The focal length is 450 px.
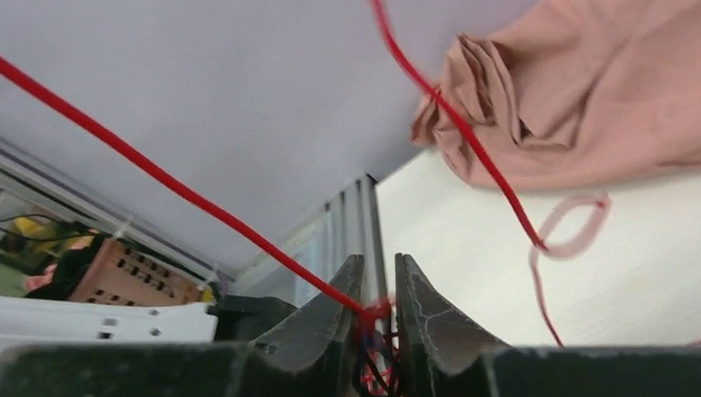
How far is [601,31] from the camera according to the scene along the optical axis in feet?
1.232

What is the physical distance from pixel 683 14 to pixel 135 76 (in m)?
0.528

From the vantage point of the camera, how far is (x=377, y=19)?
0.495 m

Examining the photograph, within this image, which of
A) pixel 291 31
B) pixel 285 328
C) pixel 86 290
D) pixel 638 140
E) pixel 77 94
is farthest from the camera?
pixel 86 290

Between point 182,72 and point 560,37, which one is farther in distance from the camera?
point 182,72

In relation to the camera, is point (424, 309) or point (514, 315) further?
point (514, 315)

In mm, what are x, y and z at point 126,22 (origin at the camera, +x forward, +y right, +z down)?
(494, -233, -184)

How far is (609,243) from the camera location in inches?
12.28

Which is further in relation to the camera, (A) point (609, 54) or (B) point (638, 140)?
(A) point (609, 54)

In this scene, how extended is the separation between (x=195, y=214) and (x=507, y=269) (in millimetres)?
459

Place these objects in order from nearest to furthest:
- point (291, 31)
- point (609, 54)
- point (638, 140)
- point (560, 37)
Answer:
1. point (638, 140)
2. point (609, 54)
3. point (560, 37)
4. point (291, 31)

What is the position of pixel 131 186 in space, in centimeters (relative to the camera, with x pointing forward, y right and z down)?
(62.6, -29.1, -1.5)

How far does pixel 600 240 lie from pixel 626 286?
1.68 inches

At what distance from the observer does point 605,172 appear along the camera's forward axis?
0.325 metres

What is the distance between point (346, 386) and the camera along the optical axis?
80 mm

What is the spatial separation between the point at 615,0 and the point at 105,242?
2.296 feet

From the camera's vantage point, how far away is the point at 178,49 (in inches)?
20.20

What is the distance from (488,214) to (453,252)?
0.159 ft

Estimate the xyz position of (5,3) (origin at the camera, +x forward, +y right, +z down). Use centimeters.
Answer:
(48.0, -34.1, -19.3)

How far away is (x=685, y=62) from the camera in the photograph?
0.309 m

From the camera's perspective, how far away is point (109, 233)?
0.642 meters

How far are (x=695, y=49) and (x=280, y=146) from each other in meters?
0.445

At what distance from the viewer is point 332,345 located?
0.076 meters
